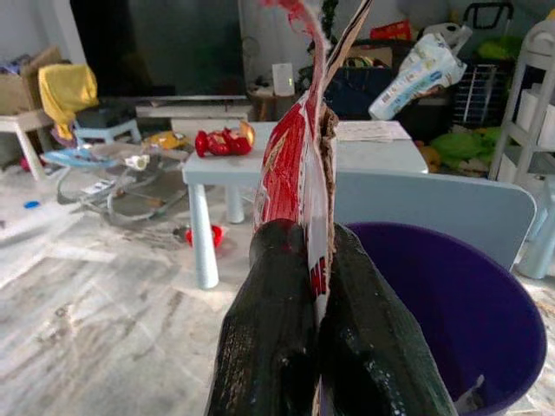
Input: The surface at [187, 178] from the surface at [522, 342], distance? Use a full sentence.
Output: The estimated distance from the surface at [522, 342] to the surface at [187, 178] is 34.6 in.
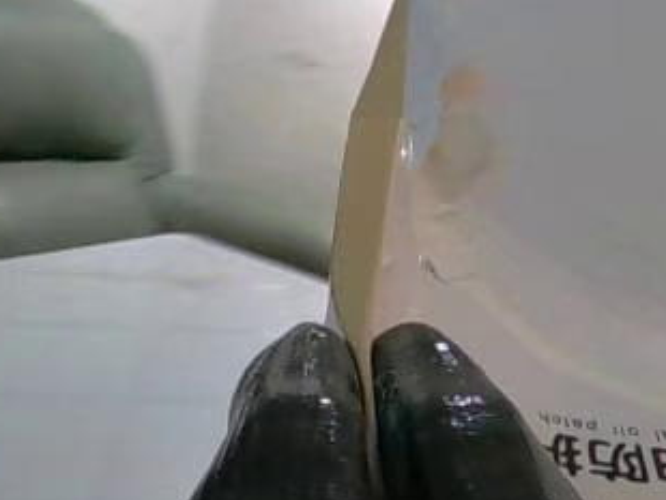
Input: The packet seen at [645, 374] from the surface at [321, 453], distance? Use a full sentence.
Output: The estimated distance from the surface at [321, 453] to the packet seen at [645, 374] is 3.9 in.
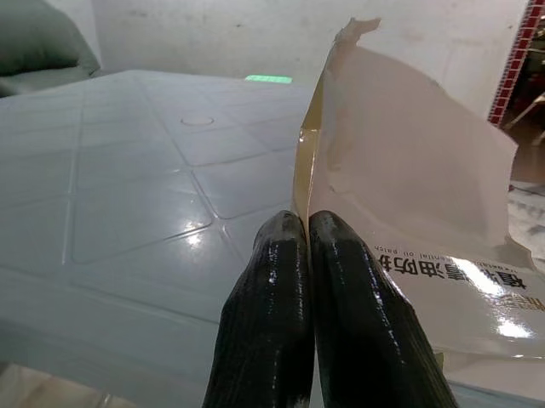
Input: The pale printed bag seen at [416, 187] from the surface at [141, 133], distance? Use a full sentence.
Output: The estimated distance from the surface at [141, 133] to the pale printed bag seen at [416, 187] is 15.1 in.
